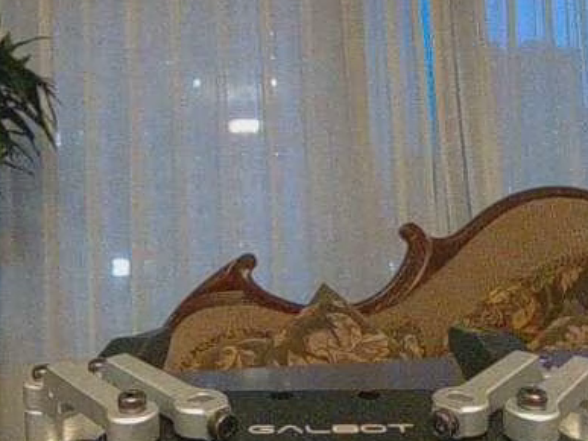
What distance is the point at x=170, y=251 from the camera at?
2.62 meters
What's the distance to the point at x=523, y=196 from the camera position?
2.08 meters
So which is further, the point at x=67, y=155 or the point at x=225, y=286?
the point at x=67, y=155
